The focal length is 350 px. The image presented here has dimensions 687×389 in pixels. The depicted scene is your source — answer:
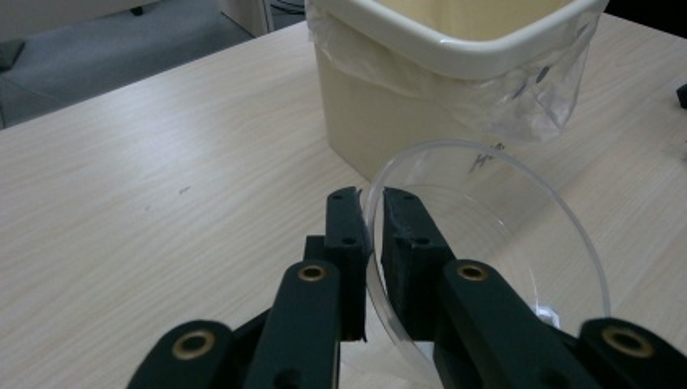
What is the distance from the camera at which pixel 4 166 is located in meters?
0.33

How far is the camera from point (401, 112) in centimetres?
22.4

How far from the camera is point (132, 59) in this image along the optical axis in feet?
5.66

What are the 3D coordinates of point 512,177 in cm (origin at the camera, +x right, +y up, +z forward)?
(8.3, 0.9, 17.1)

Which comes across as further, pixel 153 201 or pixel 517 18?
pixel 153 201

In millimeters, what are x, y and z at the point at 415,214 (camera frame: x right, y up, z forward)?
(19, -5, 93)

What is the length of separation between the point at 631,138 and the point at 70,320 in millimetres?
498

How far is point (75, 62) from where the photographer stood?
170.8 centimetres

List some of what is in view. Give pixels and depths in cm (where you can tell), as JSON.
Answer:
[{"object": "clear round plastic lid", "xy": [503, 235]}, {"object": "cream bin", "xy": [454, 73], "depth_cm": 17.5}]

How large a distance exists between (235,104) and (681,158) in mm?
441

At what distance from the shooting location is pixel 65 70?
5.449ft

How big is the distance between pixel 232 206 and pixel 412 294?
0.24m

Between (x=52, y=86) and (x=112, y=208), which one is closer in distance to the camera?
(x=112, y=208)

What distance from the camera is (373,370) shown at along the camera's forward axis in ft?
0.70

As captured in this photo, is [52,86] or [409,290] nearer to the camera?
[409,290]

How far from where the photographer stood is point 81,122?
1.224 ft

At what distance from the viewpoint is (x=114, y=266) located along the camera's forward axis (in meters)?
0.26

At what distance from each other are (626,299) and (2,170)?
0.53m
